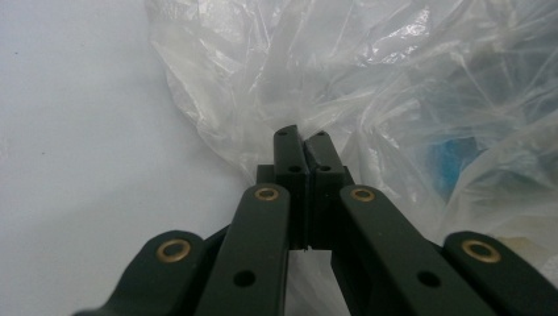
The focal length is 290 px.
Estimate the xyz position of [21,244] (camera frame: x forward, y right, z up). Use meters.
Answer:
(0.082, -0.074, -0.025)

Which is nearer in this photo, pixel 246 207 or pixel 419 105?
pixel 246 207

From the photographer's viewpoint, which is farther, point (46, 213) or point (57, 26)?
point (57, 26)

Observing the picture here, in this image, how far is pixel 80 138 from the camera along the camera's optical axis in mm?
99

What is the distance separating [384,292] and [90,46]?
0.445 feet

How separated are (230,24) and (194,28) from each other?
1.5 centimetres

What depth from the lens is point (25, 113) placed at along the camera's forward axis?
98 millimetres

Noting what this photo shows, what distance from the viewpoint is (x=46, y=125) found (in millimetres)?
98

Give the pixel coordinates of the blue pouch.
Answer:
(454, 158)

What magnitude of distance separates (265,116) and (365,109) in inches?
1.76

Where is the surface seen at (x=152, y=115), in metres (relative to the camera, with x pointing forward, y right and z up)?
(0.109, -0.048, 0.016)

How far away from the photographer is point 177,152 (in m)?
0.104

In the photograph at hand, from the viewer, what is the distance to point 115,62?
115 millimetres

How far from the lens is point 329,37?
5.21 inches

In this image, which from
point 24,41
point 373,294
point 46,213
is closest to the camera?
point 373,294

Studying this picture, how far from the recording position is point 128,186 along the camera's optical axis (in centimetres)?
9.5

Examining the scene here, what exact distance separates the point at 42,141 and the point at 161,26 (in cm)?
6.0

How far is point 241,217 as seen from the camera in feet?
0.221

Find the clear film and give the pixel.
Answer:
[395,79]
